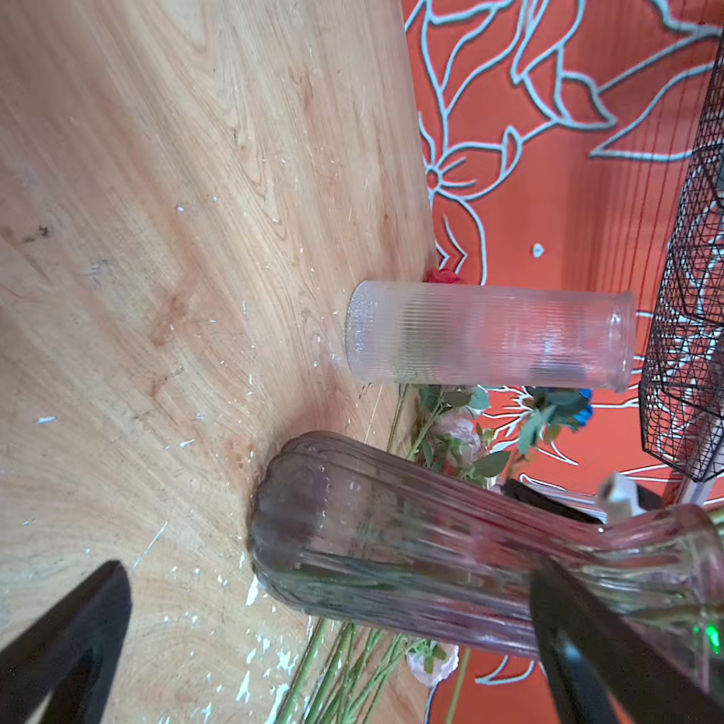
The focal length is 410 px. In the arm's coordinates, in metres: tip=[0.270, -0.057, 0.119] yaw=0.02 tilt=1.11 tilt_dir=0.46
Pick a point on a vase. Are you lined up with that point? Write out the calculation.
Vase: at (384, 544)
Where the gripper would land if it went straight down: (54, 489)
Error right in the image ≈ 0.115 m
Error up in the image ≈ -0.053 m
Image right, in the arm's axes = (cos(yaw), sin(yaw)) = (cos(0.02), sin(0.02)) = (1.000, 0.020)
Image up, in the arm's axes = (-sin(yaw), cos(yaw)) = (-0.020, 1.000)
Move = error right * image right + error up * image up = 0.115 * (1.000, 0.020) + (-0.053) * (-0.020, 1.000) = (0.116, -0.051) m
New position = tip + move = (0.270, -0.057) + (0.116, -0.051) = (0.386, -0.108) m
Distance to move = sqrt(0.116^2 + (-0.051)^2) = 0.127 m
Lined up (within 0.02 m)? 0.127 >= 0.02, so no
